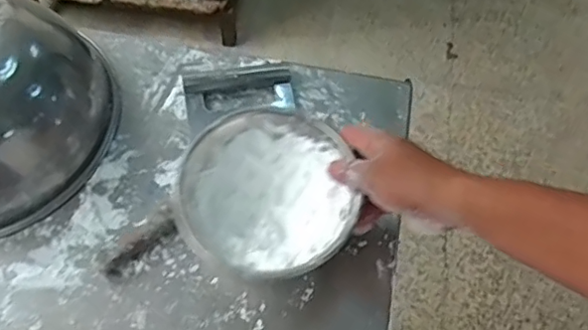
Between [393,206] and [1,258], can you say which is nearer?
[393,206]

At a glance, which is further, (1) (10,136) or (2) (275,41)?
(2) (275,41)

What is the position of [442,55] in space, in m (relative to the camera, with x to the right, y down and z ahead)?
(0.479, -0.354, 1.876)

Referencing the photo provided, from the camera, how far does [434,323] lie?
1450mm

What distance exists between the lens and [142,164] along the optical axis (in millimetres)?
636

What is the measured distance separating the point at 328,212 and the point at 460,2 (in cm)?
161.3

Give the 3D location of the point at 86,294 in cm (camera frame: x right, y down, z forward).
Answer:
(-20.0, 12.5, 56.2)

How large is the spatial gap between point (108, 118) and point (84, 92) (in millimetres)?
38

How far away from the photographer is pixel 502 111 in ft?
5.851

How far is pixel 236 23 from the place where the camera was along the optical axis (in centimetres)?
184.1

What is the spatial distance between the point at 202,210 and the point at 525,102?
1509mm

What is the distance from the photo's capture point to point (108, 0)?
1.787 m

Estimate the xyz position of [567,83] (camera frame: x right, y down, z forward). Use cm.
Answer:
(87.0, -25.7, 184.7)

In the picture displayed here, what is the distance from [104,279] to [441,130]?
1365 mm

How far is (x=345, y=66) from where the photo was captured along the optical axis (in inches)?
73.77

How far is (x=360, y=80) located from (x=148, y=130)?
0.259 metres

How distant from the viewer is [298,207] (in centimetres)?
59.2

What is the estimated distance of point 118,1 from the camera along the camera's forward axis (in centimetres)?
178.8

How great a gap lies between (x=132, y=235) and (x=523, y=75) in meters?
1.605

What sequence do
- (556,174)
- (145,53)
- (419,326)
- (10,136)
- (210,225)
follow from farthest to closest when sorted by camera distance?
(556,174) → (419,326) → (145,53) → (10,136) → (210,225)

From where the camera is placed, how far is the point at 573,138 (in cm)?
175.4

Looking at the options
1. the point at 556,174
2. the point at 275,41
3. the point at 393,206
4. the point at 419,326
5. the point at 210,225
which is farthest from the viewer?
the point at 275,41
